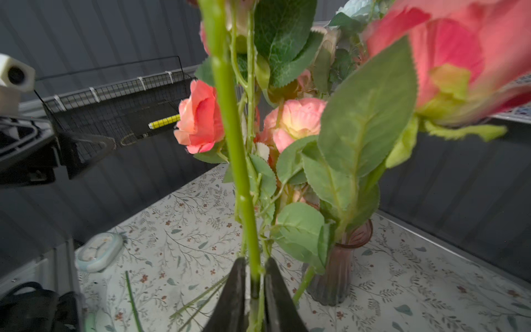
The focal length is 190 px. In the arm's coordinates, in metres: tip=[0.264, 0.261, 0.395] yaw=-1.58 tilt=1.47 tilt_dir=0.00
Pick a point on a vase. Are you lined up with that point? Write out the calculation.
Vase: pixel (327, 289)
Going straight down, the gripper lands at: (253, 267)
Error right in the picture ~ 0.122 m
Error up in the picture ~ 0.129 m (measured parallel to the ground, though from here the point appears below the landing spot)
Picture right, in the arm's axes = (cos(yaw), sin(yaw)) = (cos(-1.58), sin(-1.58)) = (-0.009, -1.000)
Picture up, in the arm's axes = (-sin(yaw), cos(yaw)) = (1.000, -0.009)
Move = error right * picture right + error up * picture up = 0.122 * (-0.009, -1.000) + 0.129 * (1.000, -0.009) = (0.128, -0.123) m
Target = tip + move = (0.264, 0.261) + (0.128, -0.123) = (0.392, 0.138) m
Distance to move = sqrt(0.128**2 + (-0.123)**2) = 0.178 m
Lined up (within 0.02 m)? 0.178 >= 0.02, so no
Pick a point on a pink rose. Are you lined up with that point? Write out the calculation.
Pink rose: pixel (200, 132)
Going straight down, the gripper lands at: (253, 267)
Error right in the picture ~ -0.051 m
Error up in the picture ~ 0.118 m
Picture right, in the arm's axes = (cos(yaw), sin(yaw)) = (cos(-1.58), sin(-1.58)) = (-0.009, -1.000)
Picture up, in the arm's axes = (-sin(yaw), cos(yaw)) = (1.000, -0.009)
Move = error right * picture right + error up * picture up = -0.051 * (-0.009, -1.000) + 0.118 * (1.000, -0.009) = (0.118, 0.050) m
Target = tip + move = (0.264, 0.261) + (0.118, 0.050) = (0.382, 0.311) m
Distance to move = sqrt(0.118**2 + 0.050**2) = 0.128 m
Lined up (within 0.02 m)? 0.128 >= 0.02, so no
